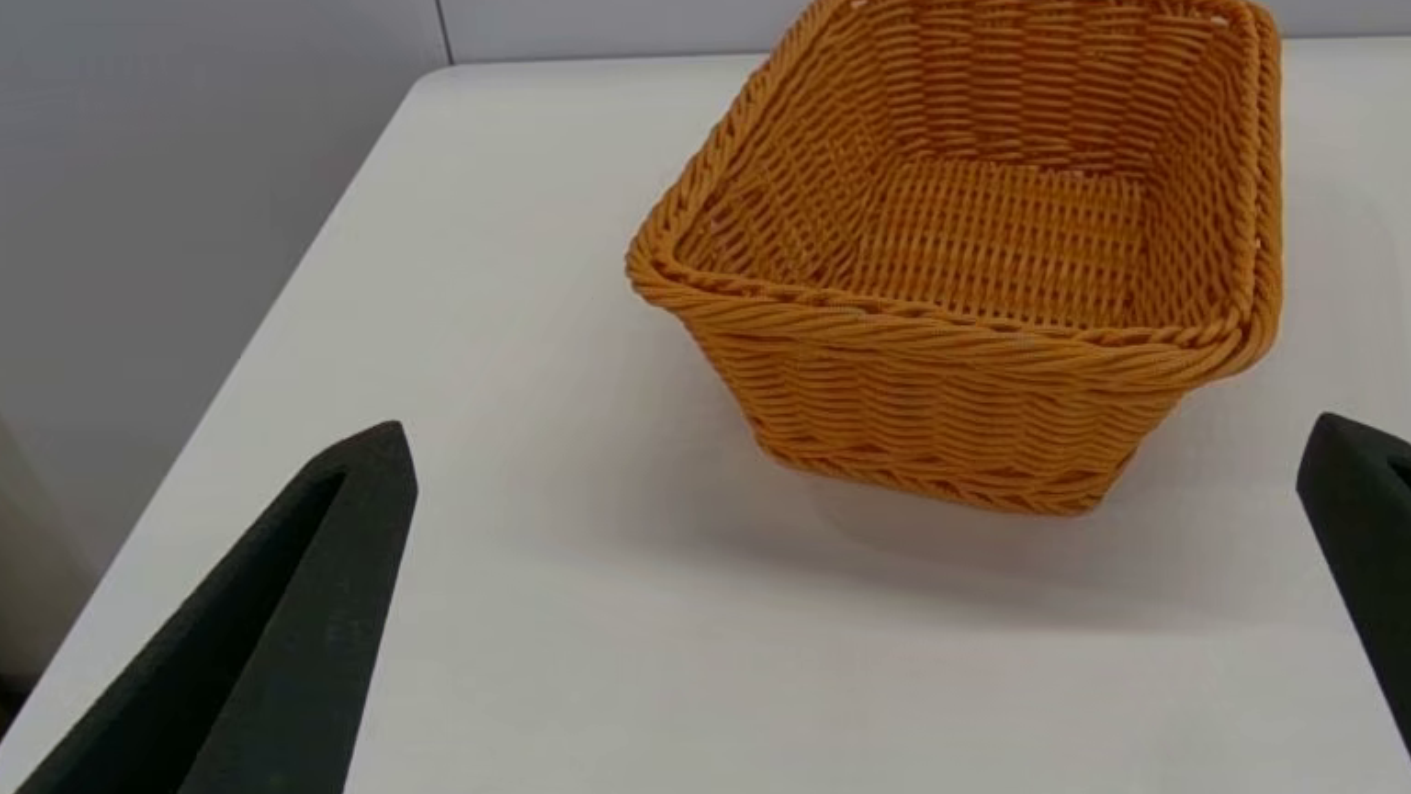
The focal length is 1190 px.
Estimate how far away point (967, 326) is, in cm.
32.8
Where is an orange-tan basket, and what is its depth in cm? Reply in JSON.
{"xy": [974, 241], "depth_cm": 52.0}
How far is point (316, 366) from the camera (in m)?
0.48
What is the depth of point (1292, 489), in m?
0.40
